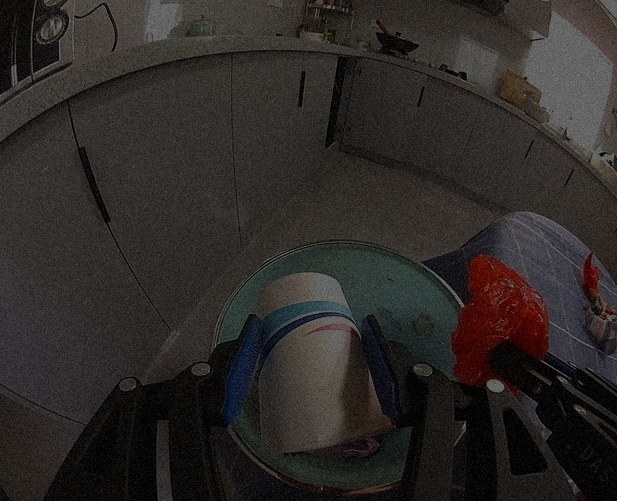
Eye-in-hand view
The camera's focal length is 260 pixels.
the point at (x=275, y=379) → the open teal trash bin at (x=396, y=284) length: 19.9 cm
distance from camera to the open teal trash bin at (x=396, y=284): 26.2 cm
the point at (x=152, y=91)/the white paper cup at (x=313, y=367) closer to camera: the white paper cup at (x=313, y=367)
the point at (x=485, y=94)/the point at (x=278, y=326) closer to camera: the point at (x=278, y=326)
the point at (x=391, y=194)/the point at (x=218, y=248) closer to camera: the point at (x=218, y=248)
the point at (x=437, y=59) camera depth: 138.9 cm
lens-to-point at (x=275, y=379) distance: 9.6 cm
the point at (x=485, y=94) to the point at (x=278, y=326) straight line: 174.1 cm
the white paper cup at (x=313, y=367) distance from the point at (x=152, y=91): 48.2 cm
